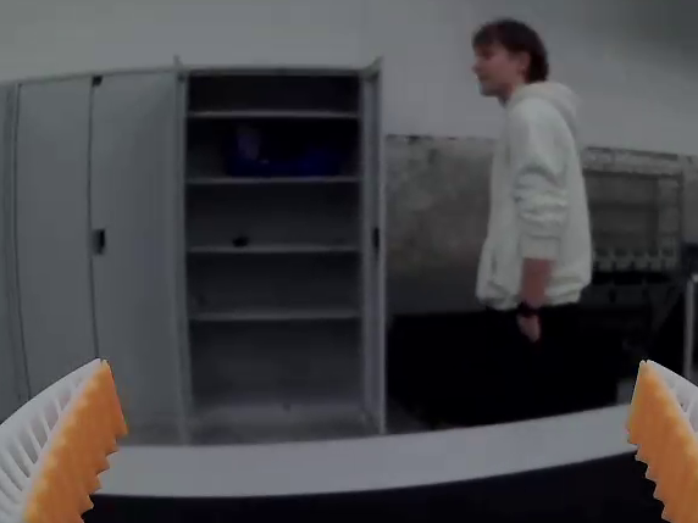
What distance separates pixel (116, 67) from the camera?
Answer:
Approx. 360.2 centimeters
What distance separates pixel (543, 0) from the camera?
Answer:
Approx. 417.3 centimeters
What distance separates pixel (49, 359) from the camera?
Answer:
Approx. 337.3 centimeters
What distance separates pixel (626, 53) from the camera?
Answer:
Approx. 431.3 centimeters
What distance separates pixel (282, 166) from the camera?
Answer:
Approx. 367.7 centimeters
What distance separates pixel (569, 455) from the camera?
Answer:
Approx. 99.1 centimeters
